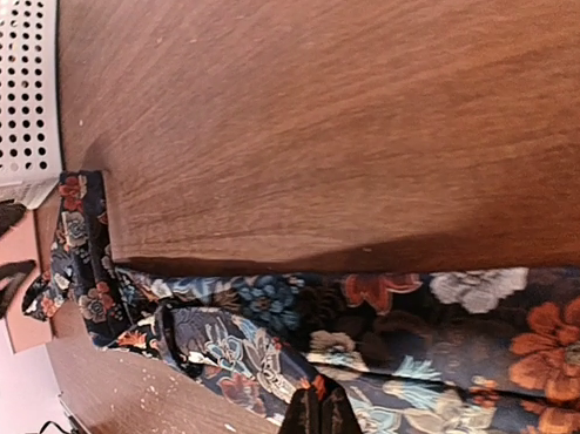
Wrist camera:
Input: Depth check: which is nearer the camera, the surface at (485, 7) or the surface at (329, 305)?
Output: The surface at (485, 7)
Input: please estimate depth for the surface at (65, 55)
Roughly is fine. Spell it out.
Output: Fourteen inches
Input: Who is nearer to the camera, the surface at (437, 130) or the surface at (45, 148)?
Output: The surface at (437, 130)
